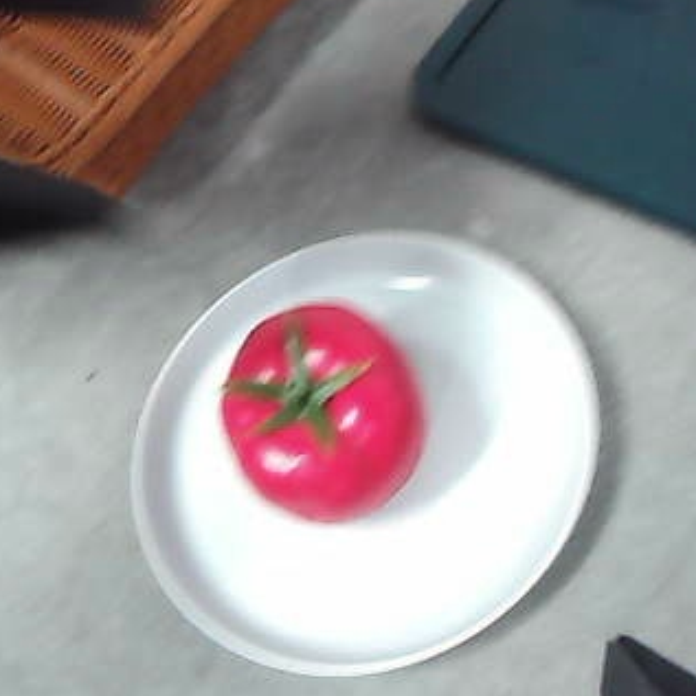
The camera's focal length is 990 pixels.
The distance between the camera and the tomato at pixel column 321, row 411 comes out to 343 millimeters.
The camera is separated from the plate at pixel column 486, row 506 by 375 millimeters.
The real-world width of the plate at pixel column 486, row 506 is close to 189 millimeters.
